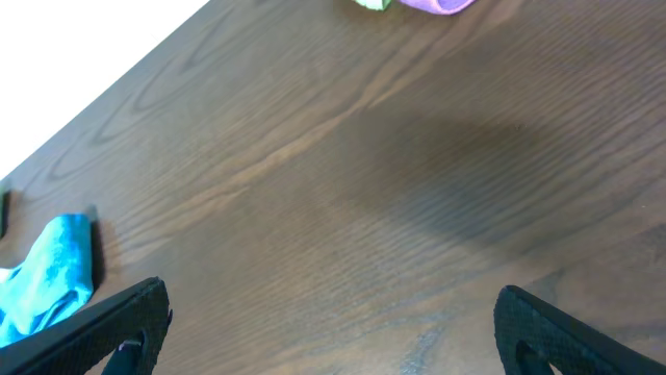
Depth to the cloth at (47, 285), please.

The cloth at (47, 285) has a depth from the camera of 14.7 in.

L/R offset to the cloth at (47, 285) from the tips?

I need to move sideways to line up with the cloth at (47, 285), and the move is 12.5 in left.

